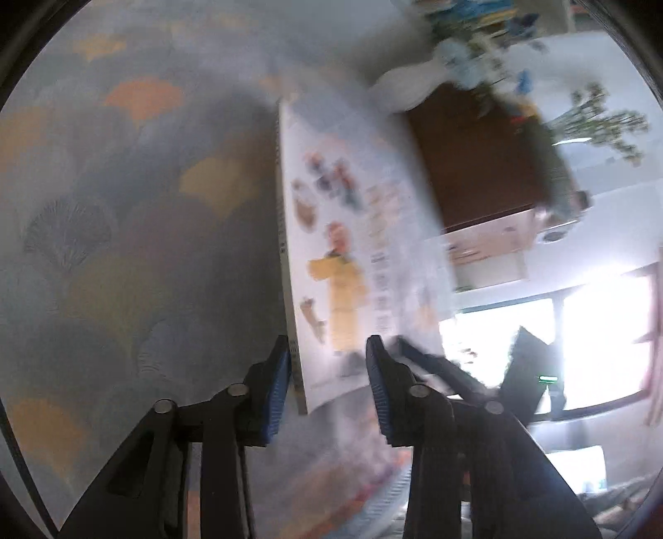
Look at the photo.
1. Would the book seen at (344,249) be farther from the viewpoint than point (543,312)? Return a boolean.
false
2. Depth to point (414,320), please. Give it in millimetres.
Maybe 275 millimetres.
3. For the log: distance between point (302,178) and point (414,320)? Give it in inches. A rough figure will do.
Roughly 8 inches in a straight line.
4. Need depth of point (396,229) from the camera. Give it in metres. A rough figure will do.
It's roughly 0.29 metres from the lens.
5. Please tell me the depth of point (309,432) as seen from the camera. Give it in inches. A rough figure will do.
Around 6 inches.
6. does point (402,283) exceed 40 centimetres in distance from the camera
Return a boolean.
false
